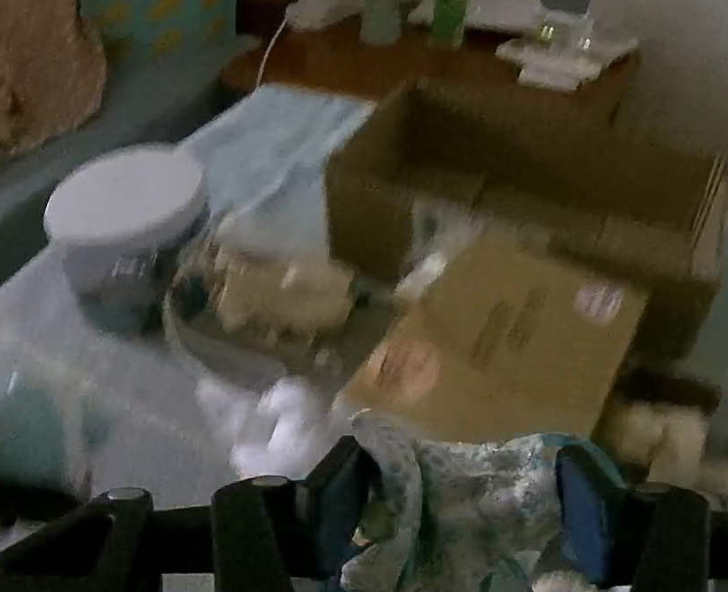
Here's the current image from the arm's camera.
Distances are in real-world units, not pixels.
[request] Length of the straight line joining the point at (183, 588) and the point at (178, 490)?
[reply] My estimate is 5.1 cm.
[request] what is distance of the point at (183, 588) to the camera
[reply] The depth is 25.3 cm.
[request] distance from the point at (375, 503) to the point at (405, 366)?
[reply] They're about 13.2 cm apart.
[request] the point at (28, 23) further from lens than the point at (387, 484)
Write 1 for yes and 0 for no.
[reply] 1
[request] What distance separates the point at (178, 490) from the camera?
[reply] Estimated at 29.1 cm.
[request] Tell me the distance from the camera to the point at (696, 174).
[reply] 39.0 cm.
